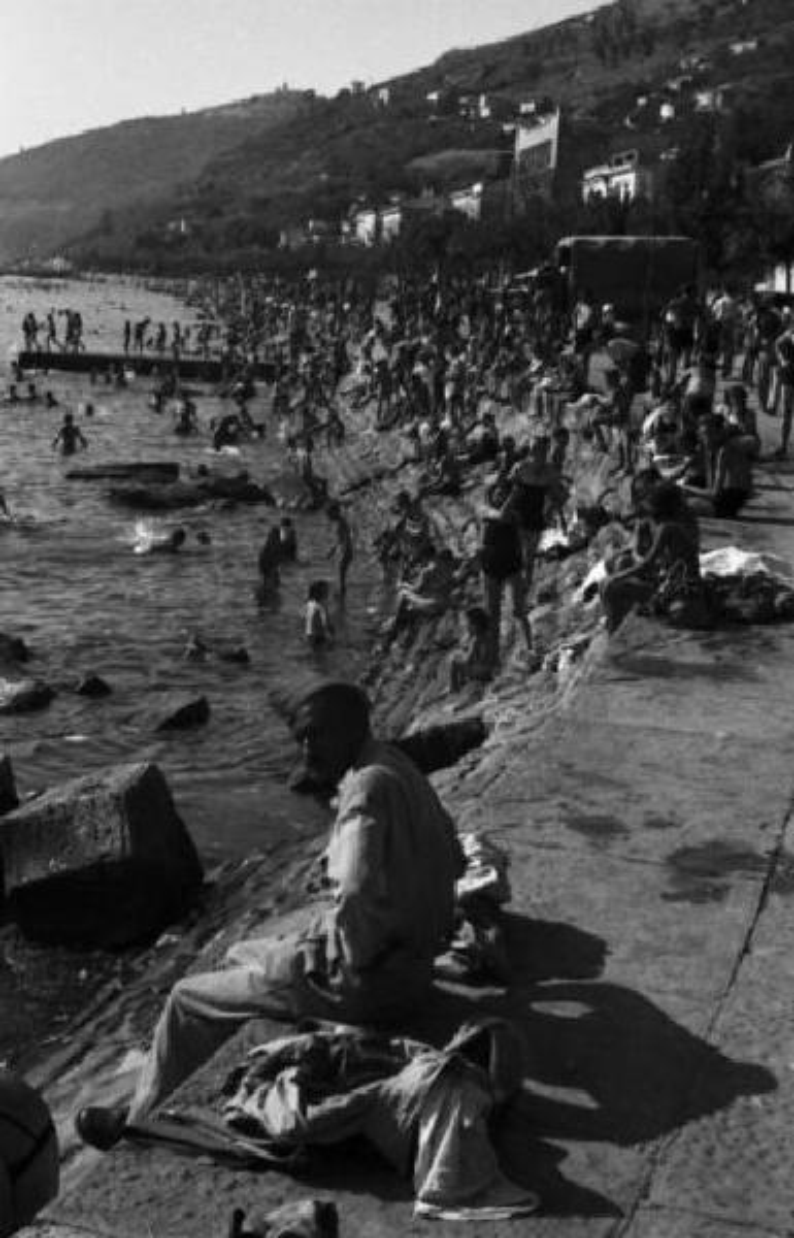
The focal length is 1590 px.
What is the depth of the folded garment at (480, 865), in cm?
631.6
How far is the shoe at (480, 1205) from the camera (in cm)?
438.3
